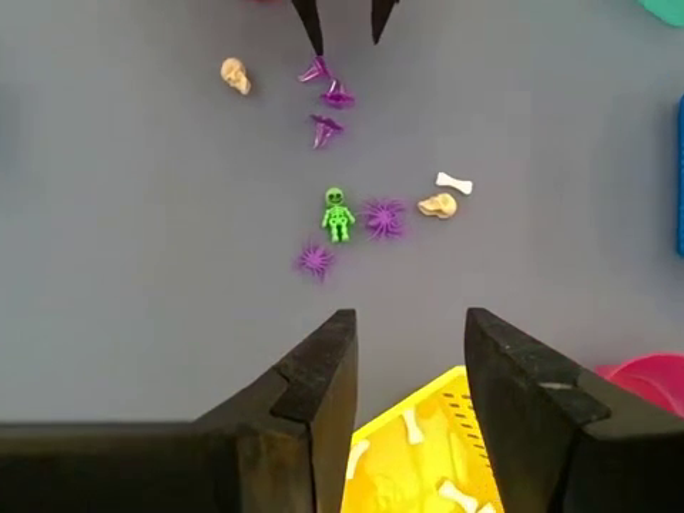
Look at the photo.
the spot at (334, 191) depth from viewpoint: 0.299 m.
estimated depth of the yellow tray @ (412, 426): 0.287 m.
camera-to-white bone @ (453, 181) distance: 0.311 m.
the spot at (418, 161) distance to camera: 0.316 m.
